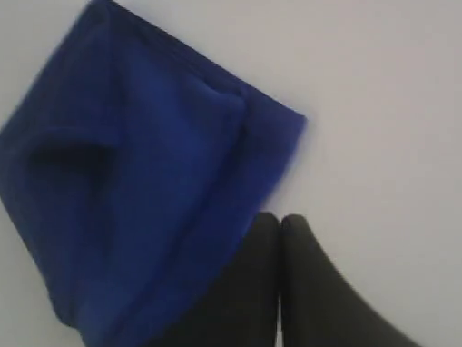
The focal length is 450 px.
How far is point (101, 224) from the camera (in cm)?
28.6
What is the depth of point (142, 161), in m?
0.29
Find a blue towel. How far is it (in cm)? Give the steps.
Position in the image: (137, 162)
Edges: (50, 299), (201, 55)
Apparent span = sqrt((201 - 50)^2 + (299 - 55)^2) = 287 px
Physical span: about 18.1 cm
Depth = focal length * physical span / apparent span = 450 * 18.1 / 287 = 28.4 cm
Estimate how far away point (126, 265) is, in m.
0.27
